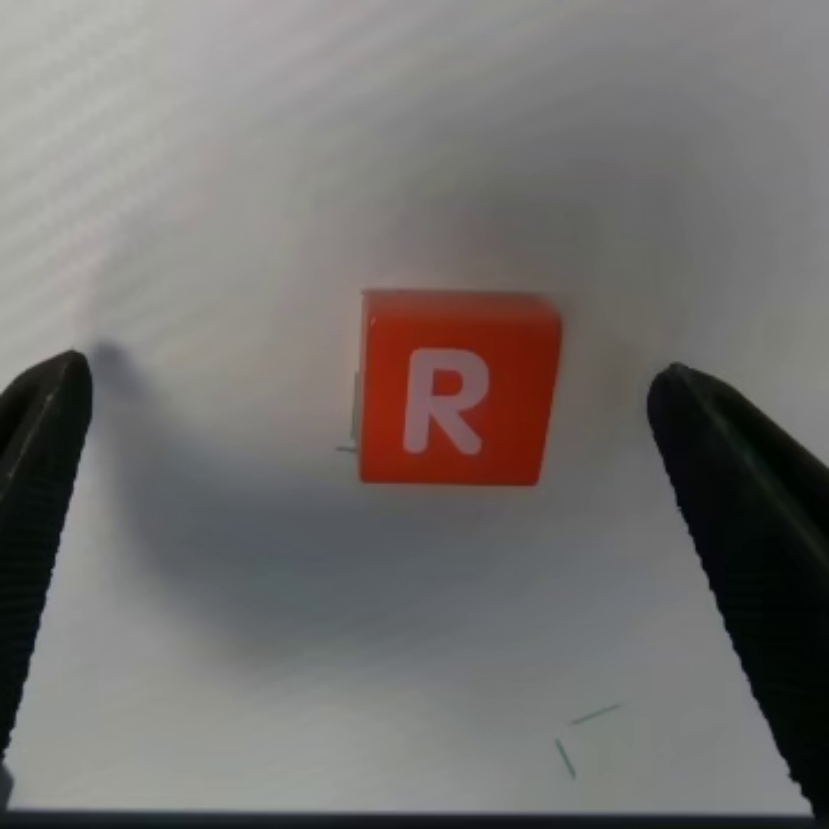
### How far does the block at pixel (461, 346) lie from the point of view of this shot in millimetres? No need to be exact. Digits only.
111

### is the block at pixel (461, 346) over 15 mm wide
Yep

